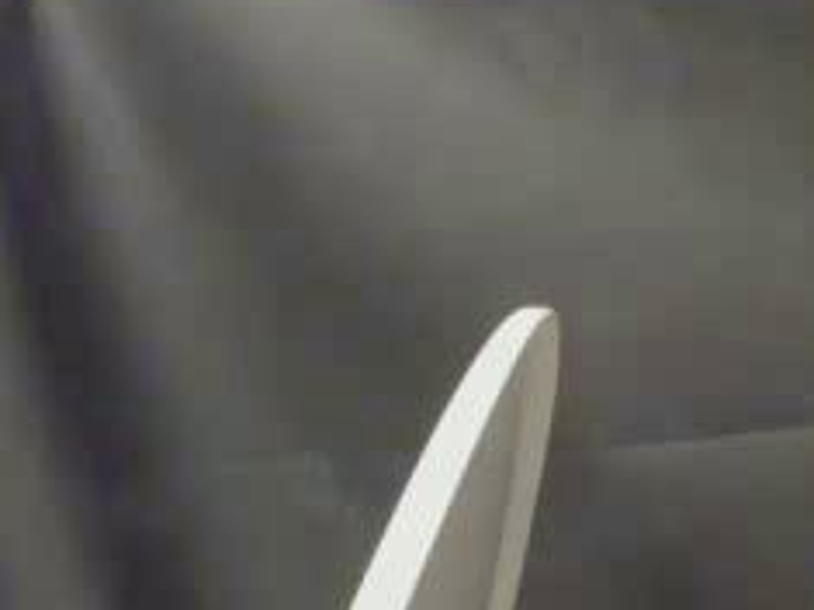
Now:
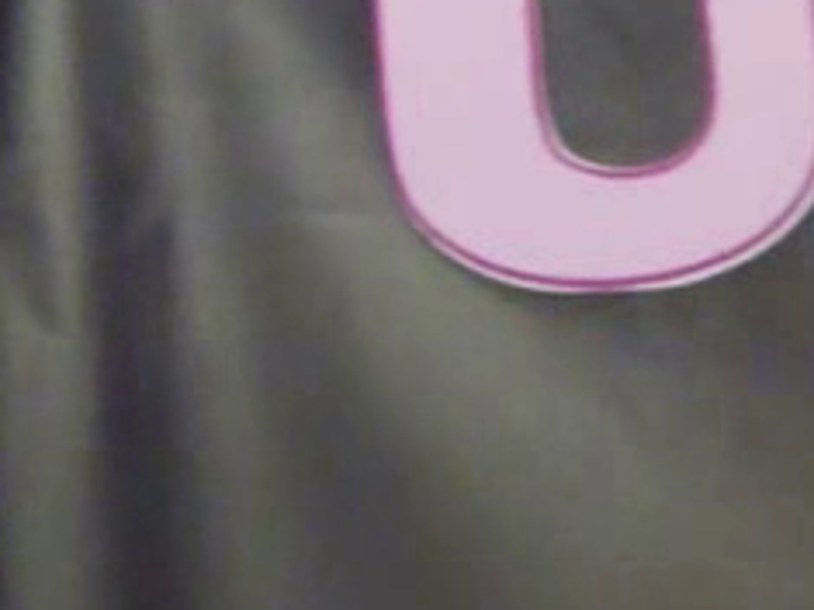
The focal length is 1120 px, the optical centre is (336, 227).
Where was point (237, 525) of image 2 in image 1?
[141, 257]
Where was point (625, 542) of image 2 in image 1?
[529, 191]
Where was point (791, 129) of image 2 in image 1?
out of view
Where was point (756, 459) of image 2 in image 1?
[642, 83]
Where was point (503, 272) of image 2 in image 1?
out of view
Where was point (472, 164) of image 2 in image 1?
out of view
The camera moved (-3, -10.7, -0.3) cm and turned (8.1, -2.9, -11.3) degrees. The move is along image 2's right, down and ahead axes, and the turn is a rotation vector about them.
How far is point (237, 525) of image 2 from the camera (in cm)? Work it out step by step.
In image 1: (141, 257)
Lens distortion: too large to triangulate
Depth ≈ 61.0 cm
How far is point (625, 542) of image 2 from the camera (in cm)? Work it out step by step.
In image 1: (529, 191)
Lens distortion: too large to triangulate
Depth ≈ 53.5 cm
